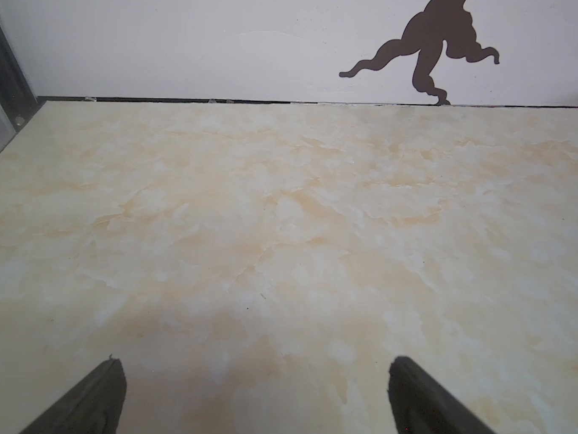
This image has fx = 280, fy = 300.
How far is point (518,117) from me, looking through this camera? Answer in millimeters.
481 mm

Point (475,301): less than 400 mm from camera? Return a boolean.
true

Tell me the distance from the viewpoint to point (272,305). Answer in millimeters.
205 mm

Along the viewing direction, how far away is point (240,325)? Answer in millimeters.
190 mm

